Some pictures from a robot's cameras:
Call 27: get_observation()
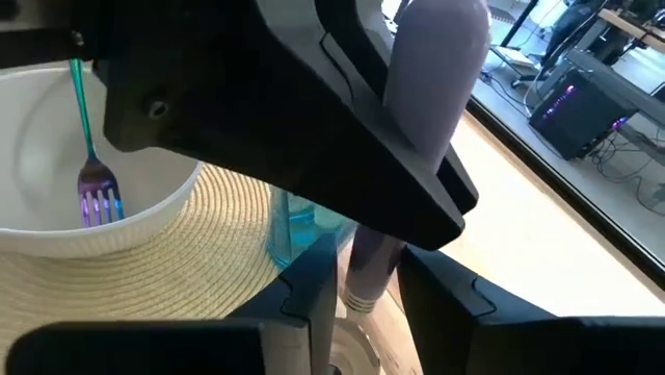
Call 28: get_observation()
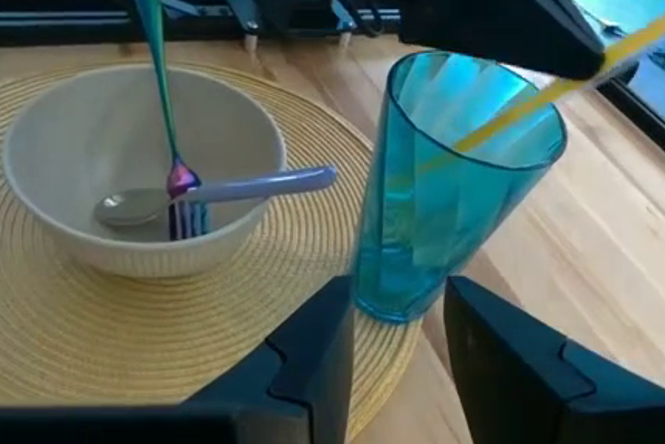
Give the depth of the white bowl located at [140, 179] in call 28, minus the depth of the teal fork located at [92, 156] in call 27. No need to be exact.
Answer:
11 cm
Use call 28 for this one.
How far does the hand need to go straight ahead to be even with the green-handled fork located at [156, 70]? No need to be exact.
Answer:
about 24 cm
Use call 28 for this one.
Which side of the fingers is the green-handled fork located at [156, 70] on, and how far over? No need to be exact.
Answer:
14 cm to the left
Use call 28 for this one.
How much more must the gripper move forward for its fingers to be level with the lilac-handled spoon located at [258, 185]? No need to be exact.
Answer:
about 17 cm
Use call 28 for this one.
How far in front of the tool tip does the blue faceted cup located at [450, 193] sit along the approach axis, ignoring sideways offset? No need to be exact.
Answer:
about 12 cm
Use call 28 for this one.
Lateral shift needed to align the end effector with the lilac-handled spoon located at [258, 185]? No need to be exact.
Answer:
7 cm to the left
